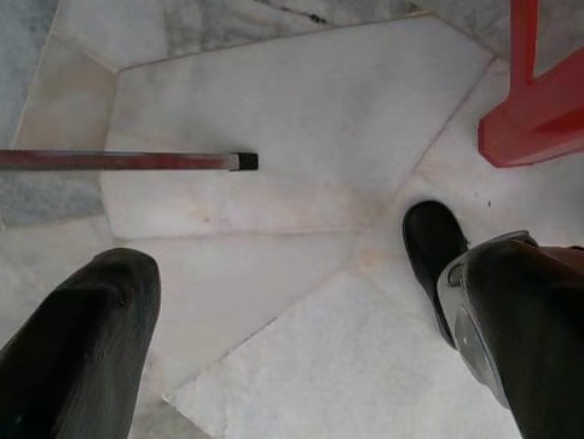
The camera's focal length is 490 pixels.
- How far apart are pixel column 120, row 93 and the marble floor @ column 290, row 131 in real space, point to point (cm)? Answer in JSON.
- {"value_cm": 23.7}
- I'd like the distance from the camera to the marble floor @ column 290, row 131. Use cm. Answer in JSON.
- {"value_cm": 63.1}
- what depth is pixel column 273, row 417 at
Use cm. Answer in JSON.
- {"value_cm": 66.4}
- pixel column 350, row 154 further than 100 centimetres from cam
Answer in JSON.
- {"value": false}
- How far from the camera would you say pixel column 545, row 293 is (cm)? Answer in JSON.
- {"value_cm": 7.6}
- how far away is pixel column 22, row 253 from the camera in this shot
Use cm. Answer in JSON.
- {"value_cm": 70.3}
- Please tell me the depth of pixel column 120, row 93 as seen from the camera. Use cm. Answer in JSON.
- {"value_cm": 66.0}
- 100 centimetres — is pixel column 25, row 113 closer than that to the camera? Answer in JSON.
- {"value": true}
